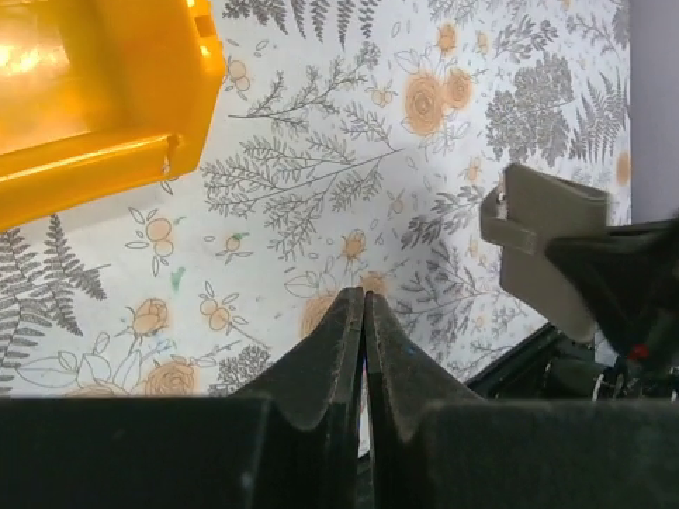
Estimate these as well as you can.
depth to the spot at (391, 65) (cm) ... 36.9
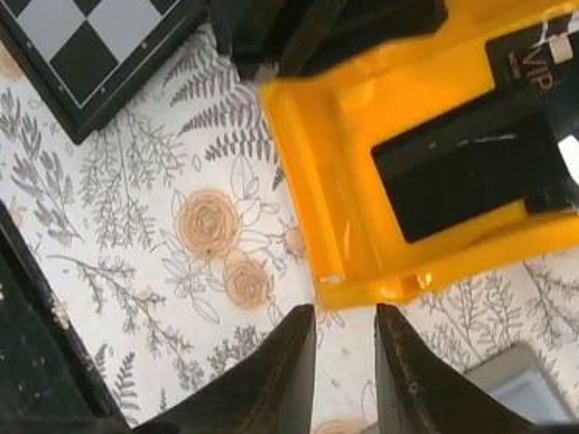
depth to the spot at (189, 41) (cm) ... 35.9
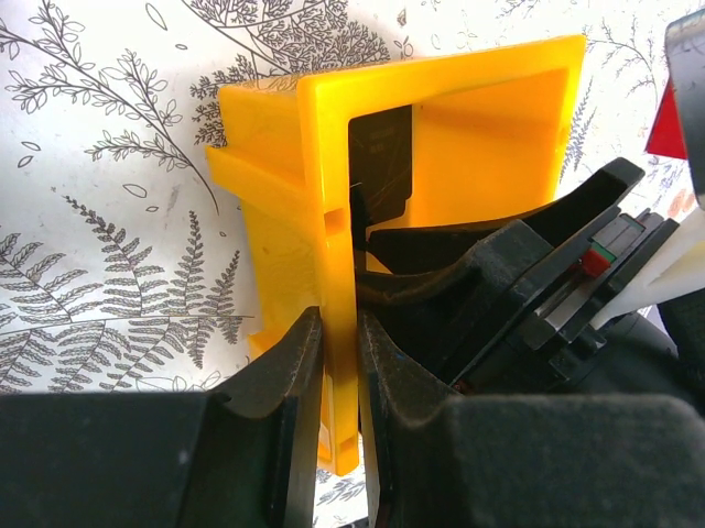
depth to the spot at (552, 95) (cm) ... 16.4
